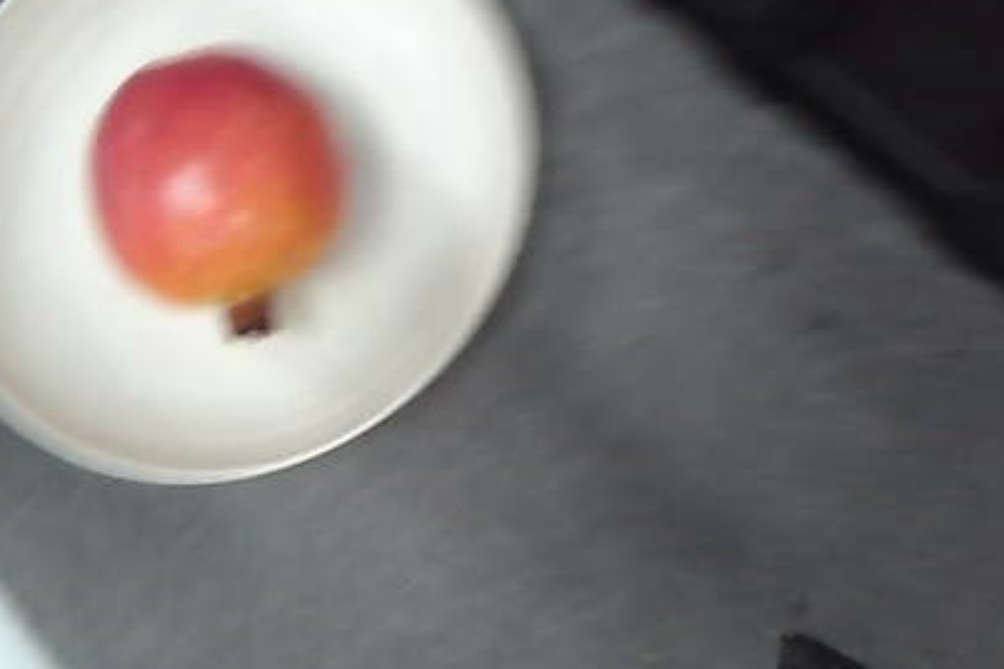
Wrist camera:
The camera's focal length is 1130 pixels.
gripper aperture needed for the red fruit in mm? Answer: The breadth of the red fruit is about 76 mm.
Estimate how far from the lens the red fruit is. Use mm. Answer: The estimated depth of the red fruit from the camera is 318 mm.
